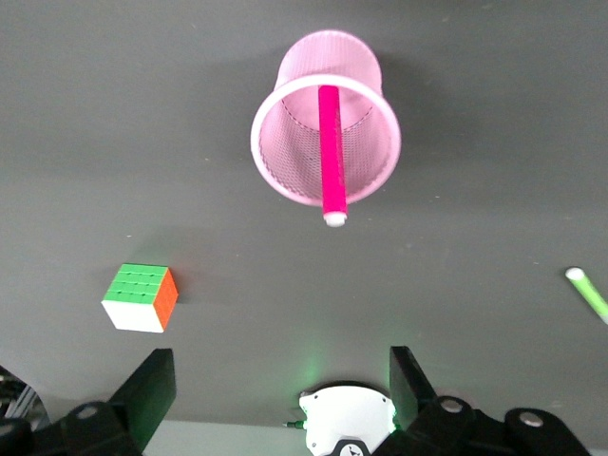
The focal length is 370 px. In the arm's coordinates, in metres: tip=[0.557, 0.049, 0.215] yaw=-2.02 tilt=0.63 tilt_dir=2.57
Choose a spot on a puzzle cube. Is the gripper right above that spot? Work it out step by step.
Puzzle cube: pixel (140, 298)
Where the gripper would land: (306, 207)
Gap right in the image ≈ -0.202 m
Gap up in the image ≈ -0.182 m
Image right, in the arm's axes = (cos(yaw), sin(yaw)) = (cos(-2.02), sin(-2.02)) = (-0.434, -0.901)
Image up, in the arm's axes = (-sin(yaw), cos(yaw)) = (0.901, -0.434)
Move = gap right * image right + gap up * image up = -0.202 * (-0.434, -0.901) + (-0.182) * (0.901, -0.434) = (-0.076, 0.261) m
New position = tip + move = (0.557, 0.049) + (-0.076, 0.261) = (0.481, 0.310) m
Distance to move = sqrt((-0.076)^2 + 0.261^2) = 0.272 m
Lined up (within 0.02 m)? 0.272 >= 0.02, so no
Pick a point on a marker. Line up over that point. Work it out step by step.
Marker: pixel (575, 275)
Where the gripper would land: (306, 207)
Gap right in the image ≈ 0.292 m
Gap up in the image ≈ -0.155 m
Image right, in the arm's axes = (cos(yaw), sin(yaw)) = (cos(-2.02), sin(-2.02)) = (-0.434, -0.901)
Image up, in the arm's axes = (-sin(yaw), cos(yaw)) = (0.901, -0.434)
Move = gap right * image right + gap up * image up = 0.292 * (-0.434, -0.901) + (-0.155) * (0.901, -0.434) = (-0.266, -0.196) m
New position = tip + move = (0.557, 0.049) + (-0.266, -0.196) = (0.291, -0.147) m
Distance to move = sqrt((-0.266)^2 + (-0.196)^2) = 0.330 m
Already lined up (within 0.02 m)? 0.330 >= 0.02, so no
